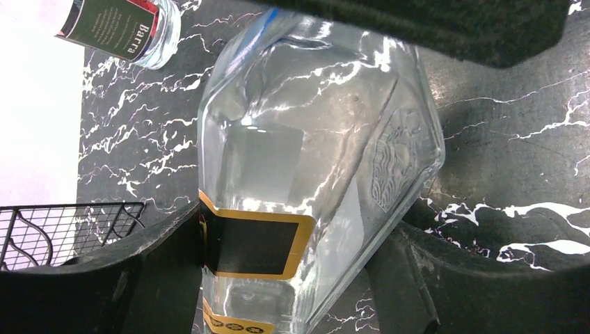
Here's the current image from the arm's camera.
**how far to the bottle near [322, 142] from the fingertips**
6.8 centimeters

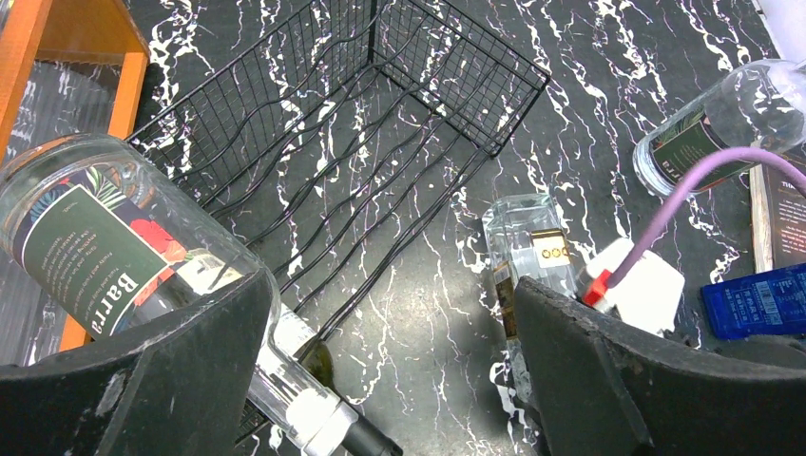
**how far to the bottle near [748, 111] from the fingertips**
41.3 centimeters

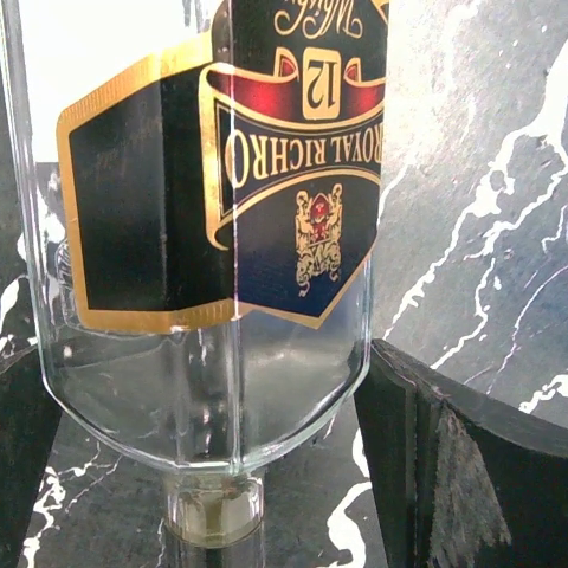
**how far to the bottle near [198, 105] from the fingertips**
8.1 centimeters

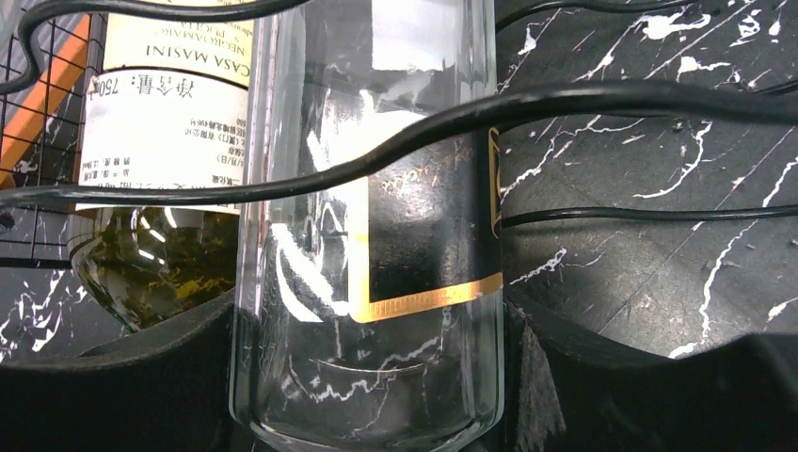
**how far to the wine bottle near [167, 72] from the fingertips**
9.9 centimeters

